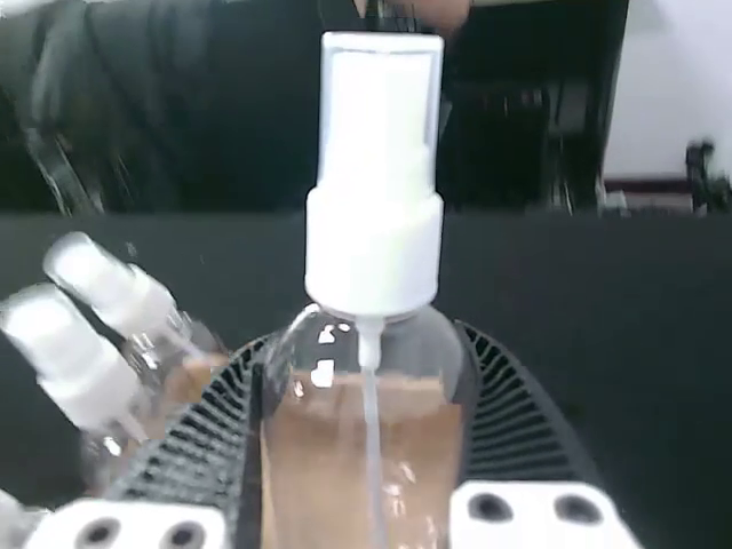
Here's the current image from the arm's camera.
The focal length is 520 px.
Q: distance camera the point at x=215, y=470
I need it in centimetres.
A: Close to 8.7cm.
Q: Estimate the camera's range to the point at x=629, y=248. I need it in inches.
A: 13.6in, roughly.
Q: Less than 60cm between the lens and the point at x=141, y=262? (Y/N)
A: Y
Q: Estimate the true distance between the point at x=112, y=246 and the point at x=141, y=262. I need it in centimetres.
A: Just about 4.9cm.
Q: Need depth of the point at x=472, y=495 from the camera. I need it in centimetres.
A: The camera is 7.9cm from the point at x=472, y=495.
